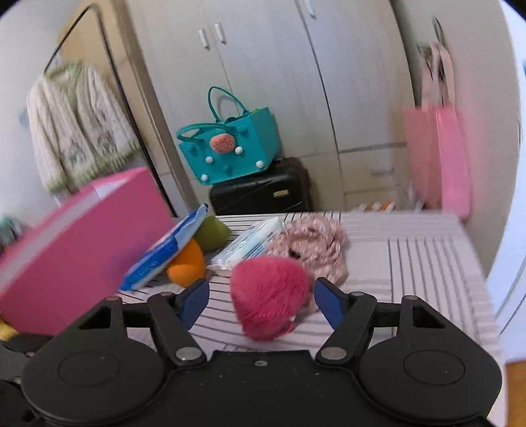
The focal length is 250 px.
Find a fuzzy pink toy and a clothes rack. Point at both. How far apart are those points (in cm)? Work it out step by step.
Fuzzy pink toy: at (269, 288), depth ≈ 16.4 cm
Clothes rack: at (108, 52), depth ≈ 61.7 cm
Offset in the image plane ≈ 92.8 cm
Depth offset = 61.7 - 16.4 = 45.3 cm
Straight-line distance = √(offset in the image plane² + depth offset²) = √(92.8² + 45.3²) = 103.3 cm
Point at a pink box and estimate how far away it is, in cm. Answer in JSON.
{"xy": [72, 261], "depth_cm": 22.0}
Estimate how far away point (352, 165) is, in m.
0.935
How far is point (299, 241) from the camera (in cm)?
22.3
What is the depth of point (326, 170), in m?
0.976
